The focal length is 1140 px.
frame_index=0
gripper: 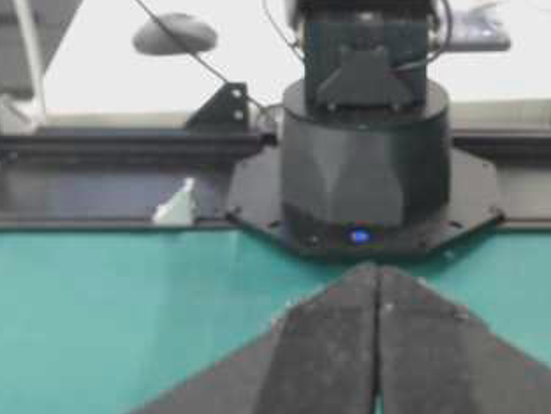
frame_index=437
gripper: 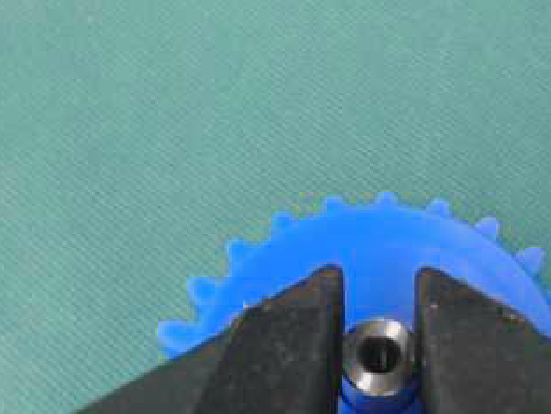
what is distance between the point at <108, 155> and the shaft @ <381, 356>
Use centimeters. 11.3 cm
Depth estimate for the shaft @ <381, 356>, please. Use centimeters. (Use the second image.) 15.0 cm
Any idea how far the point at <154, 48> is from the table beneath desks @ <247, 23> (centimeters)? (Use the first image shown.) 12.7 cm
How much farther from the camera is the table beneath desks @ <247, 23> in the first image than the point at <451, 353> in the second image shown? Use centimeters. 116.2 cm
